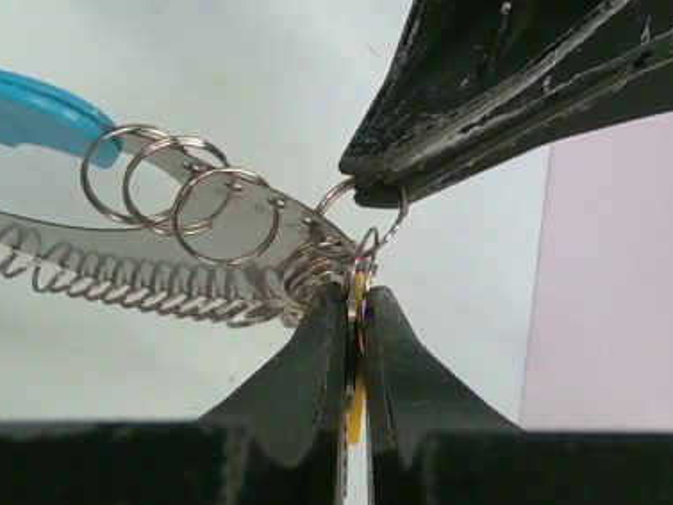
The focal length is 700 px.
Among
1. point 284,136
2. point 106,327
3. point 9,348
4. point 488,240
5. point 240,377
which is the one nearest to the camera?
point 9,348

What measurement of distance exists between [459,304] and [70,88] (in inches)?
17.97

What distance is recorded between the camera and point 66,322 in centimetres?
42.3

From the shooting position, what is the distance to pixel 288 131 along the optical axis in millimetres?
568

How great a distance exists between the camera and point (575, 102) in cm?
15.3

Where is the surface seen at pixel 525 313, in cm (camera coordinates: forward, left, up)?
(85.3, -23.2, -7.4)

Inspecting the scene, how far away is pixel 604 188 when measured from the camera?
87.2cm

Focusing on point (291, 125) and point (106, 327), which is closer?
point (106, 327)

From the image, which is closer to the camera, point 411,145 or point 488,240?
point 411,145

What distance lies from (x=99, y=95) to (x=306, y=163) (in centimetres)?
18.7

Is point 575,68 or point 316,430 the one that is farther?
point 575,68

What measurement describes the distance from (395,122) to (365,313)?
0.049 m

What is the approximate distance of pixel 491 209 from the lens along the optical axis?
0.809 m

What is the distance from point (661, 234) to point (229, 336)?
55.0cm

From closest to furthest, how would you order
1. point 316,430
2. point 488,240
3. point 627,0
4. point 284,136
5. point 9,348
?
point 316,430
point 627,0
point 9,348
point 284,136
point 488,240

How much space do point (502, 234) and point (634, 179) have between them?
19.0cm

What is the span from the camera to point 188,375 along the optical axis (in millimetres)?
485

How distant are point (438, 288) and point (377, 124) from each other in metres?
0.573

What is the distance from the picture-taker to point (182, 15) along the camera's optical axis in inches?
19.51

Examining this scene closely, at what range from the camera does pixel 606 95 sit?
154mm

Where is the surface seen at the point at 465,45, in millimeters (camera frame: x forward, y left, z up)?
(156, -29, 47)

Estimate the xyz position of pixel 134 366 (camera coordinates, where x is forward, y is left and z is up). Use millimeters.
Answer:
(455, 129, -73)

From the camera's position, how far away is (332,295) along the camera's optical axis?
135 millimetres
